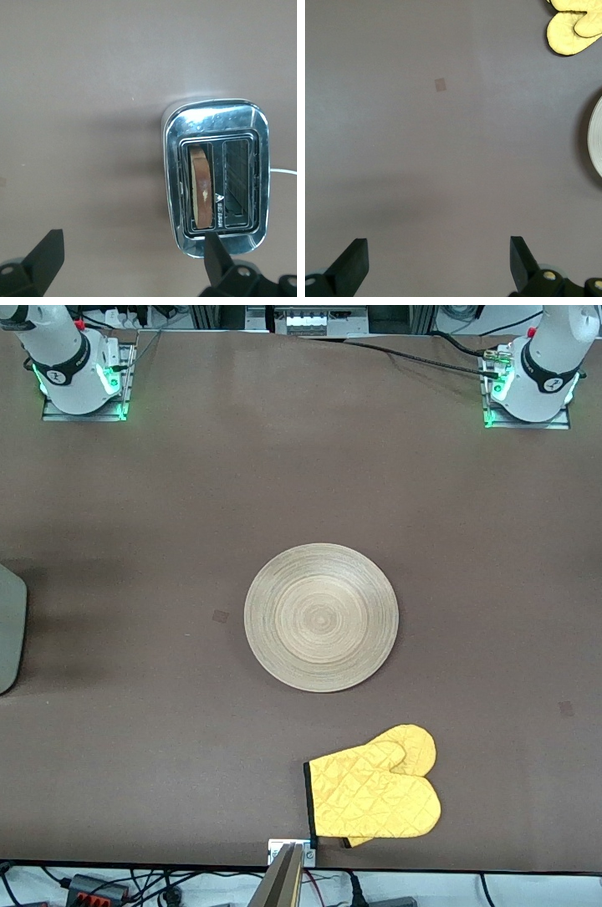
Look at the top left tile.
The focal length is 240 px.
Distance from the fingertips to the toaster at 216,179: 22.1 cm.
